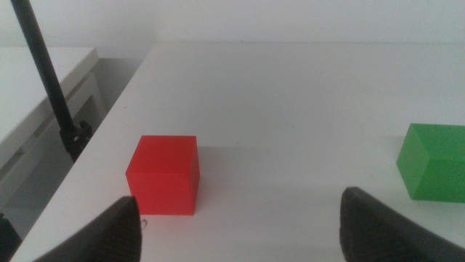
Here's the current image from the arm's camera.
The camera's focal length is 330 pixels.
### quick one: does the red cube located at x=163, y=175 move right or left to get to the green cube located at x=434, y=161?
Right

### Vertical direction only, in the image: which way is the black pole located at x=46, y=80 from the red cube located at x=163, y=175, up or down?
Up

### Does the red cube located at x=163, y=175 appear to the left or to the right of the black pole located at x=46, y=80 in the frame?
Right

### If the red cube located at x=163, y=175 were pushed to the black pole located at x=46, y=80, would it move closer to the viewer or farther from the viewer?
Farther

